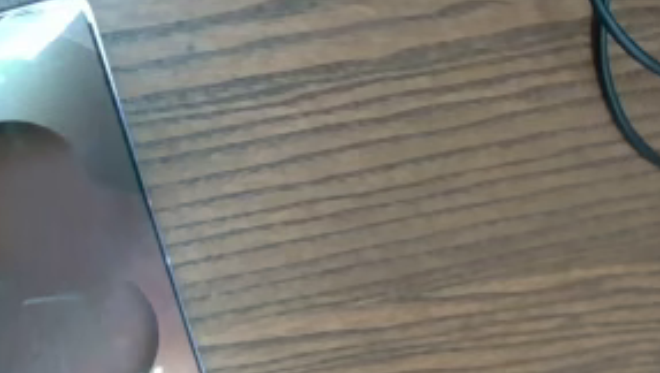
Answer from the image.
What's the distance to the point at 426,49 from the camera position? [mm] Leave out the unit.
294

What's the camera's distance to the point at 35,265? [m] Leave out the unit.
0.234

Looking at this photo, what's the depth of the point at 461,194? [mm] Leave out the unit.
318

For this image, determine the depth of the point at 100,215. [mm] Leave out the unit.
238

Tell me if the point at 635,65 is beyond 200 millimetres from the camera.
Yes

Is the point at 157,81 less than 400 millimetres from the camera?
Yes

